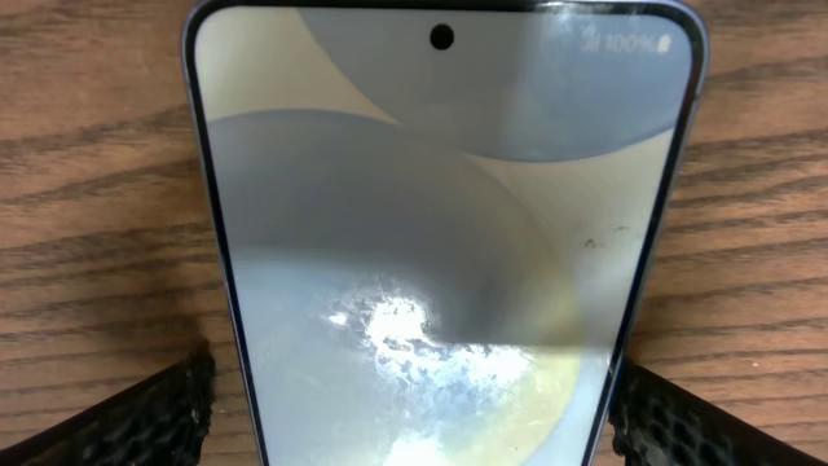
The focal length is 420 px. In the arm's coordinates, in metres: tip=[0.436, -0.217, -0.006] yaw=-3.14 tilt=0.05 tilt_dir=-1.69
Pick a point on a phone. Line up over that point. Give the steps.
Phone: pixel (441, 137)
Where the gripper would land: (411, 382)
Offset right in the image ≈ 0.005 m
Offset up in the image ≈ 0.056 m
Image right, in the arm's axes = (cos(yaw), sin(yaw)) = (cos(-3.14), sin(-3.14)) = (-1.000, -0.002)
Image up, in the arm's axes = (-sin(yaw), cos(yaw)) = (0.002, -1.000)
Move = offset right * image right + offset up * image up = 0.005 * (-1.000, -0.002) + 0.056 * (0.002, -1.000) = (-0.005, -0.056) m
New position = tip + move = (0.436, -0.217) + (-0.005, -0.056) = (0.431, -0.273) m
Distance to move = sqrt((-0.005)^2 + (-0.056)^2) = 0.056 m
Lined up to begin with (within 0.02 m)? 0.056 >= 0.02, so no
